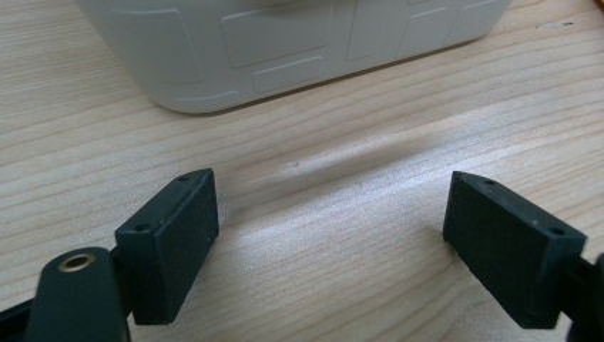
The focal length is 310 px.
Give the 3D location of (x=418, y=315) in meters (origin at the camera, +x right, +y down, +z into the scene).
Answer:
(0.035, 0.043, 0.092)

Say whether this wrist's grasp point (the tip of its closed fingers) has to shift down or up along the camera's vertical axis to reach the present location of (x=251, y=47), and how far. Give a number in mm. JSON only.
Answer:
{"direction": "up", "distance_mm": 47}

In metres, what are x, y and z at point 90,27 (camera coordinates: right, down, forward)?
(-0.103, -0.070, 0.149)

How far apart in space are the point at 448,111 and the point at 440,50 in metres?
0.037

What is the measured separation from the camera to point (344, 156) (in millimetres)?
117

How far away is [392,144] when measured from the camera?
0.120 m

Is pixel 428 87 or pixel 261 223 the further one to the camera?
pixel 428 87

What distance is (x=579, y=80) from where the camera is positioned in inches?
5.42

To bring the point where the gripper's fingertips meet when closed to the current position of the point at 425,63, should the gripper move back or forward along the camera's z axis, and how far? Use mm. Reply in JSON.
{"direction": "forward", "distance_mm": 28}

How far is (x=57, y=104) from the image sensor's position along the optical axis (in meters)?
0.126

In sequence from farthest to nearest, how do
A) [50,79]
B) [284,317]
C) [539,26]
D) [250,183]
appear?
[539,26], [50,79], [250,183], [284,317]

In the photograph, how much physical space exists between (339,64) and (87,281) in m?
0.106

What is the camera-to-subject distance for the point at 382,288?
95mm

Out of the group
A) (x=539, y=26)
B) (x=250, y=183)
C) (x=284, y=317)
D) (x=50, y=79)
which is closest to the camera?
(x=284, y=317)

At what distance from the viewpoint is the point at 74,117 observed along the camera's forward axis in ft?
0.404

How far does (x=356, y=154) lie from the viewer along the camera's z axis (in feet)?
0.386

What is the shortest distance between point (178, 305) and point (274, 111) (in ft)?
0.265

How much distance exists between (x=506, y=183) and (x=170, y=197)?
11.4 cm

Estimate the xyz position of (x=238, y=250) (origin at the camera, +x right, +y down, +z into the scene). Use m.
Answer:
(-0.021, 0.025, 0.100)

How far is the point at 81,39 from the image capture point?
0.477 ft

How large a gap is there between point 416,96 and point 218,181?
0.292ft

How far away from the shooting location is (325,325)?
9.0 centimetres

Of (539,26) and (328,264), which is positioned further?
(539,26)

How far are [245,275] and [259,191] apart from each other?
2.9cm

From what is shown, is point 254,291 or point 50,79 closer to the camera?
point 254,291

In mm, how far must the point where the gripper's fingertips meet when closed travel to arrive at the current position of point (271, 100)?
46

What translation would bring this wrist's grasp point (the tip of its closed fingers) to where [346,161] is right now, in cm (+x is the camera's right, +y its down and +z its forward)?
(0.7, -1.1, 0.2)
